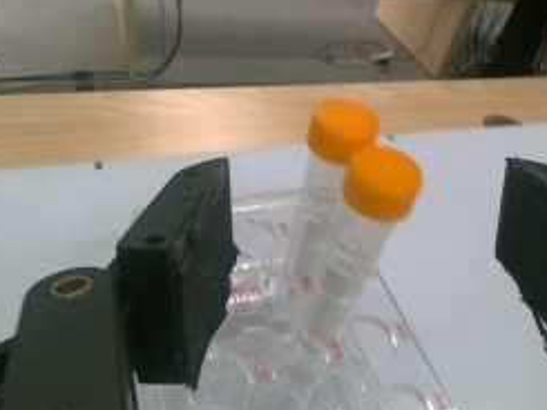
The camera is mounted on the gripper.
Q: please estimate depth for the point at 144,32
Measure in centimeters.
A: The point at 144,32 sits about 163.9 centimeters away.
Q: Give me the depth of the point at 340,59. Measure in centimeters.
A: Its depth is about 183.7 centimeters.
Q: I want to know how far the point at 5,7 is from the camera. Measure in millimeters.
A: Estimated at 1706 millimeters.
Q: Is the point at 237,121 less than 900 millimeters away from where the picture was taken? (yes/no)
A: yes
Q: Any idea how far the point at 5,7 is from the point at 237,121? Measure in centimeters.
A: Roughly 172.0 centimeters in a straight line.
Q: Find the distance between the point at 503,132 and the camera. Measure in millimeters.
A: Estimated at 383 millimeters.
